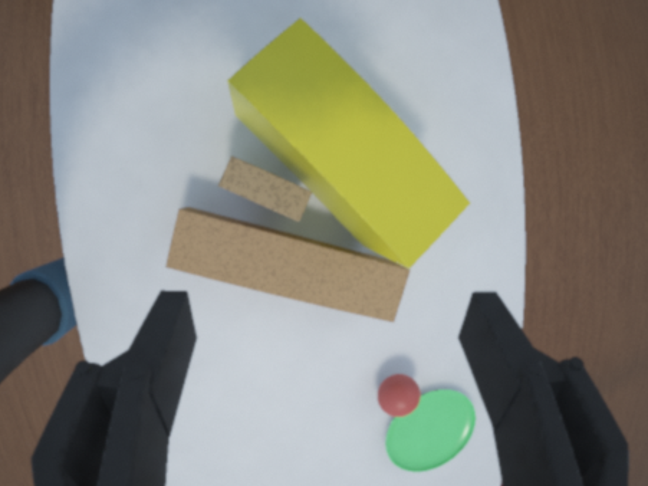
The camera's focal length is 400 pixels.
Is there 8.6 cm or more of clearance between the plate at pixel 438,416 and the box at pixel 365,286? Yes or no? yes
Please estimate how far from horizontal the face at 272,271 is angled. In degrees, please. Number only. 0
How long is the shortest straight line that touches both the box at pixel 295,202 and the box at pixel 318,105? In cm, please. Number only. 0.9
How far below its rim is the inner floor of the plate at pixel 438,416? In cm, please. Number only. 0.8
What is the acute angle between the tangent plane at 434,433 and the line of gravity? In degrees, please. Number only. 90
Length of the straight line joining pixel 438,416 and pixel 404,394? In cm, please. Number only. 11.2
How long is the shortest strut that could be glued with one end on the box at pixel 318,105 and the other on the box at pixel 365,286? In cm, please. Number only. 0.7
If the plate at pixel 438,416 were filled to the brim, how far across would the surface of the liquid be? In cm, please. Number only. 13.0
